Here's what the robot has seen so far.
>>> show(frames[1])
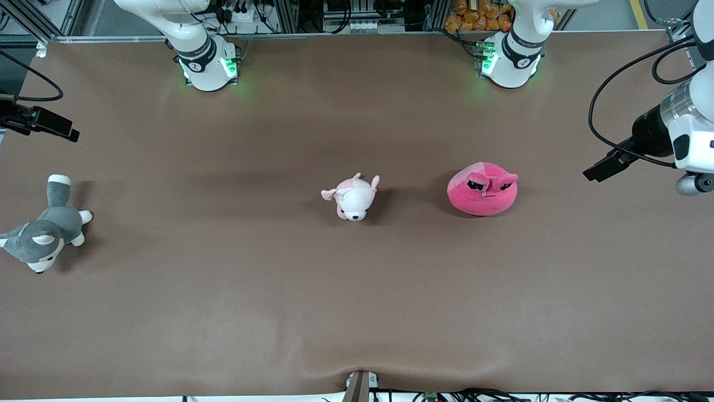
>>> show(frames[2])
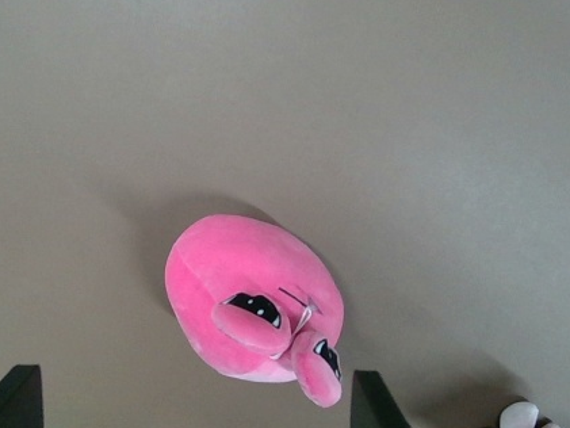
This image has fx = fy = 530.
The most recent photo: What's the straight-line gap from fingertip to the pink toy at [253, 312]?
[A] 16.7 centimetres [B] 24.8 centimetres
B
